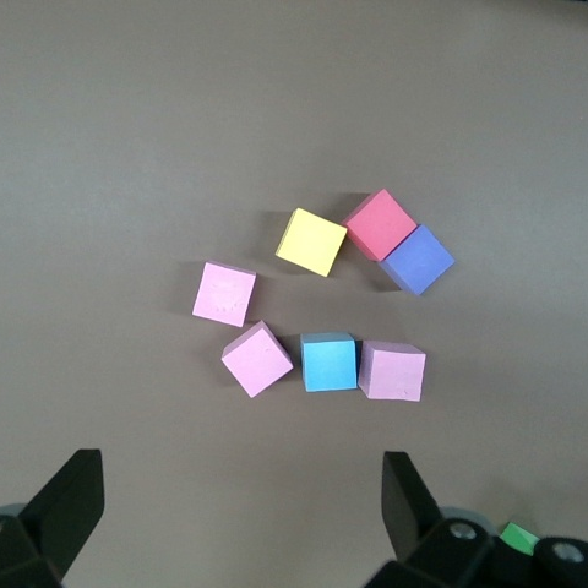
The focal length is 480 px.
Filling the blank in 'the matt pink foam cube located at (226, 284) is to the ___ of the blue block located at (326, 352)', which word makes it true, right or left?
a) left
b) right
a

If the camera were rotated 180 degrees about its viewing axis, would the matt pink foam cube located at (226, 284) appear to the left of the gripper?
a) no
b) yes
a

